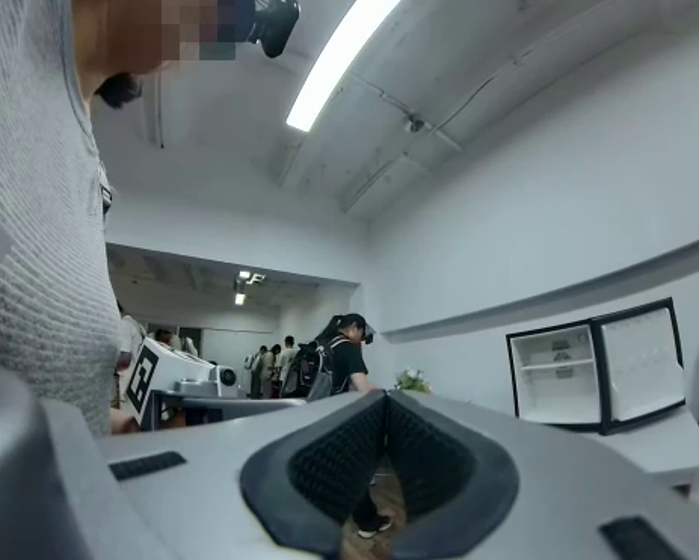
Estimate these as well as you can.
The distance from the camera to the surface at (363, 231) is 316 centimeters.
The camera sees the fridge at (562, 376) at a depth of 81 centimeters.
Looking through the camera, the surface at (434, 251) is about 214 centimeters away.
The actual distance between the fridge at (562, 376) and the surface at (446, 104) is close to 235 centimeters.
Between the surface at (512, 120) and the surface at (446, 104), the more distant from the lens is the surface at (446, 104).
